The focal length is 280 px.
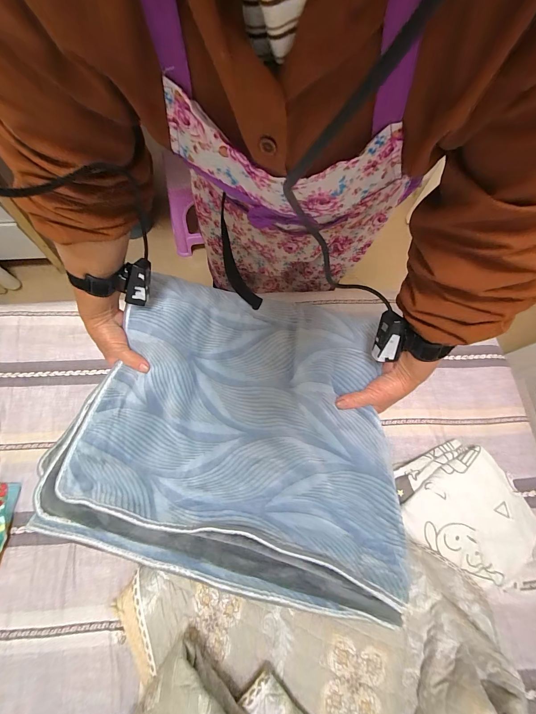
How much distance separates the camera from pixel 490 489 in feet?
1.60

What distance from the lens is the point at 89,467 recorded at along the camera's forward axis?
423mm

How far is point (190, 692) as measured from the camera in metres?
0.32

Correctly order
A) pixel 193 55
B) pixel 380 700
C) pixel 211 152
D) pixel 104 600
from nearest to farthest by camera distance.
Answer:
pixel 193 55
pixel 211 152
pixel 380 700
pixel 104 600

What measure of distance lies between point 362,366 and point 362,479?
0.557 feet

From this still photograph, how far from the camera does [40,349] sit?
587 millimetres

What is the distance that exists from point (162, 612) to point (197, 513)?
6.14 inches

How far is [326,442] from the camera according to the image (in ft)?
1.36

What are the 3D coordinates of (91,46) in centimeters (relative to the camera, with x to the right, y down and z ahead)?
(-10.1, -17.8, 16.1)

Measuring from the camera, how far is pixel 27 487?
0.51 m

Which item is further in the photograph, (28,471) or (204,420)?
(28,471)

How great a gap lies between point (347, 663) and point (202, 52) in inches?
25.16

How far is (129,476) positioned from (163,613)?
197 mm

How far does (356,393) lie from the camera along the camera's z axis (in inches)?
17.36

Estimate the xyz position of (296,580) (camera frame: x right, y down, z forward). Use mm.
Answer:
(36, 283, 356)

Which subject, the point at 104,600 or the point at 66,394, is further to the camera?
the point at 66,394

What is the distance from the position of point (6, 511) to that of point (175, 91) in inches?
25.89

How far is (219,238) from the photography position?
24.15 inches

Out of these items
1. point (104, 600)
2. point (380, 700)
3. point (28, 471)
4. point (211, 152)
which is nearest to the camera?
point (211, 152)

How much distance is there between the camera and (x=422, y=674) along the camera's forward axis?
1.210ft

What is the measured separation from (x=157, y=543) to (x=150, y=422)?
17.3 centimetres

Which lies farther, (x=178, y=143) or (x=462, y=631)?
(x=462, y=631)

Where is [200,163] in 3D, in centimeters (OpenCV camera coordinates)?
(-6.5, -18.8, 27.2)
